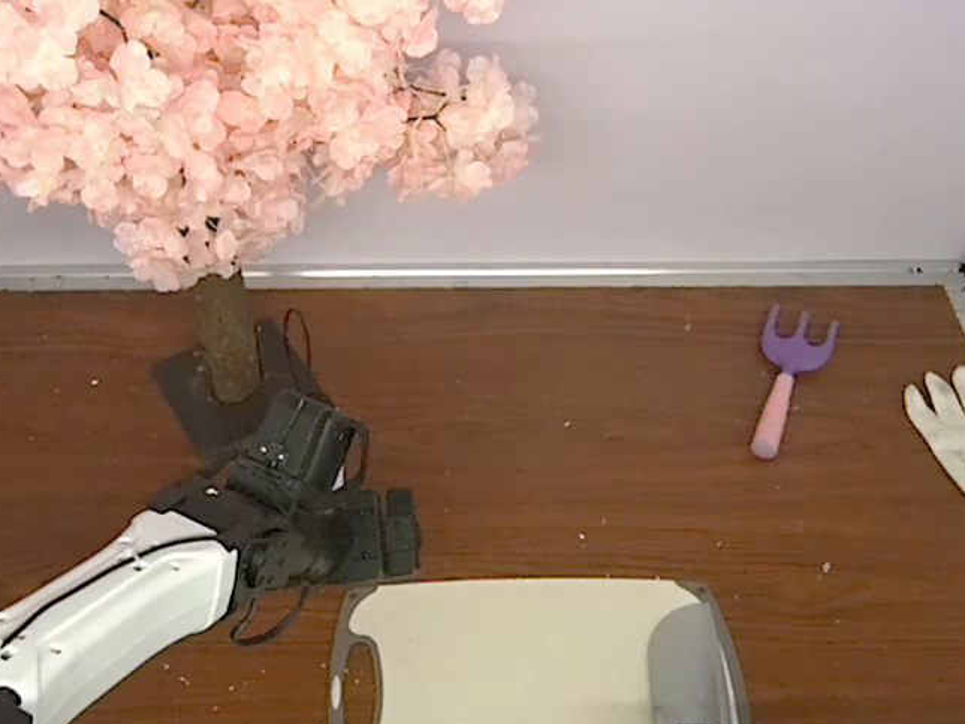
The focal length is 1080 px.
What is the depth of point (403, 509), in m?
0.829
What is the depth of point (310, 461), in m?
0.717
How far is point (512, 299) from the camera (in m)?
1.221
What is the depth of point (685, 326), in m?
1.193
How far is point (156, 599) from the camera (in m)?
0.573
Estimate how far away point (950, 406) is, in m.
1.115
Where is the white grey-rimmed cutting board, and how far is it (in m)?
(509, 700), 0.918 m
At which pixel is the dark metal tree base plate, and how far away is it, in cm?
(219, 427), 110.6 cm
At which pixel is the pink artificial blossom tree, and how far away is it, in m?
(175, 36), 0.736 m
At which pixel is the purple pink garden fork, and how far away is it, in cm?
(799, 352), 115.1 cm
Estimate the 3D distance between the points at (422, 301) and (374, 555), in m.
0.475
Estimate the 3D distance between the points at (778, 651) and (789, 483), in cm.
17.9
